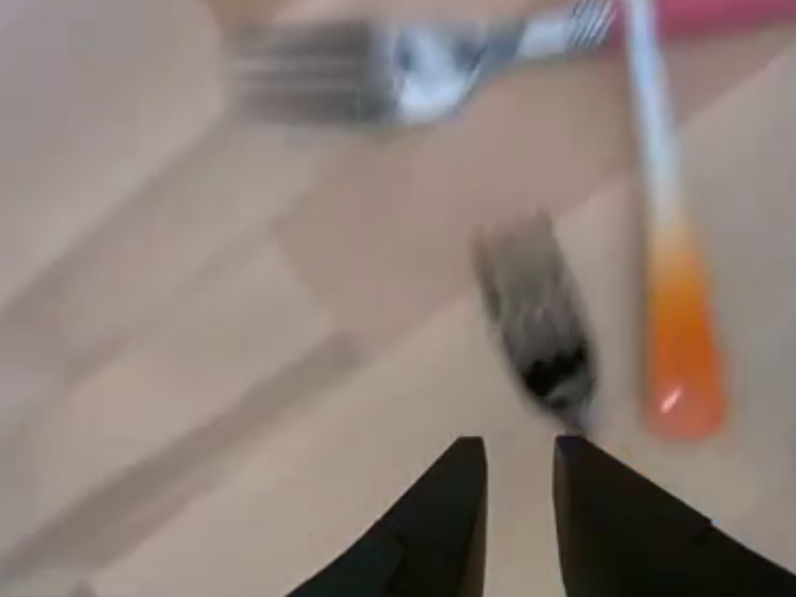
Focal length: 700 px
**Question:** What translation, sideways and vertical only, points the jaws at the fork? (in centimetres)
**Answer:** left by 3.8, up by 6.1

